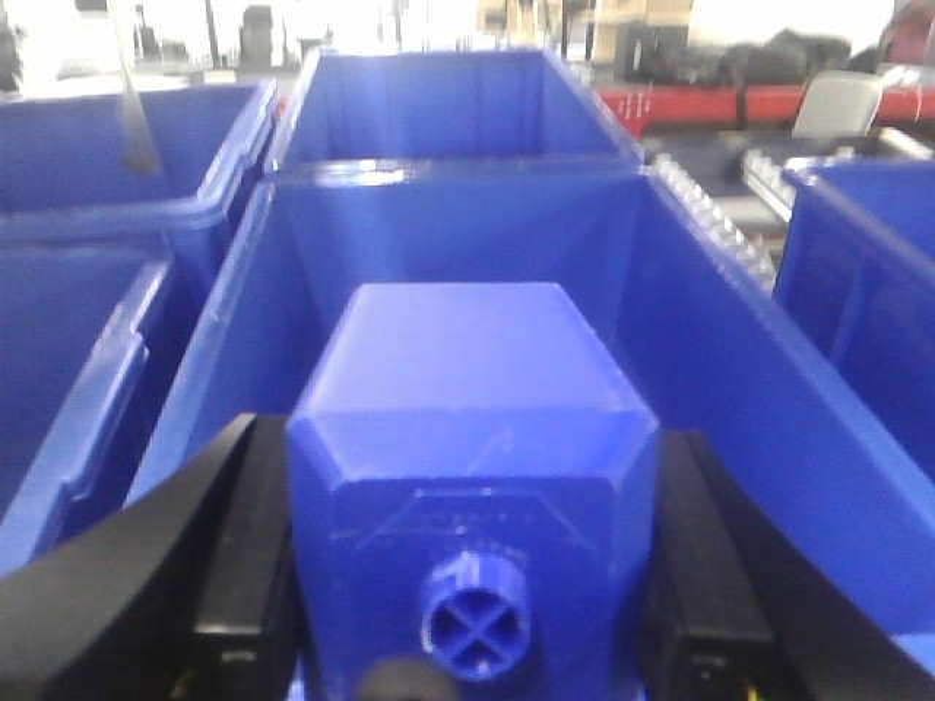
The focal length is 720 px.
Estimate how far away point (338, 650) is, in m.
0.083
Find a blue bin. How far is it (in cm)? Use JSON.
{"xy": [66, 181], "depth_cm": 82.5}
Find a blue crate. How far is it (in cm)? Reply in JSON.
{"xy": [478, 105], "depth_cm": 105.8}
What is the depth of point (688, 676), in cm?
7.0
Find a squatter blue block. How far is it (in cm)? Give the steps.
Pixel: (472, 441)
Endpoints: (292, 492), (652, 492)
Size in the image = 652 - 292 = 360 px
Real size ≈ 4.1 cm
Depth = focal length × real size / size in the image = 720 × 4.1 / 360 = 8.2 cm
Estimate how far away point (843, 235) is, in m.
0.563
